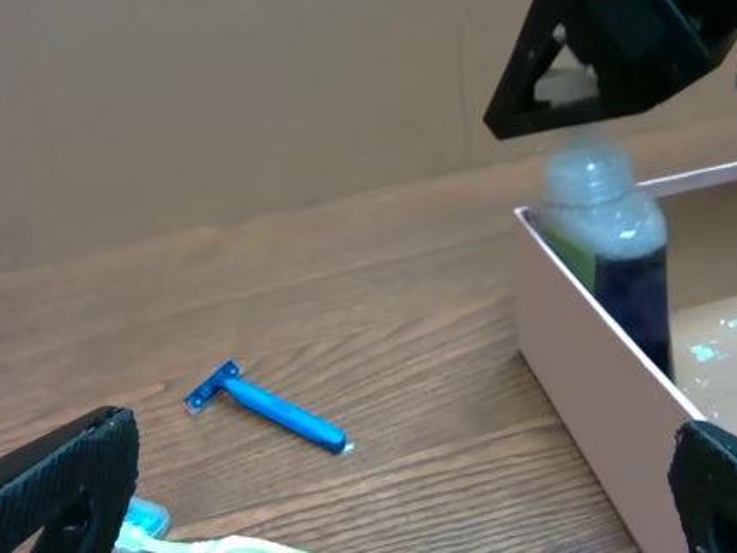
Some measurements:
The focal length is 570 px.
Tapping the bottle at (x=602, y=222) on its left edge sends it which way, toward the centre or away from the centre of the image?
away from the centre
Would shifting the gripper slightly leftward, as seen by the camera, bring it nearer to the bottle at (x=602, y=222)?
no
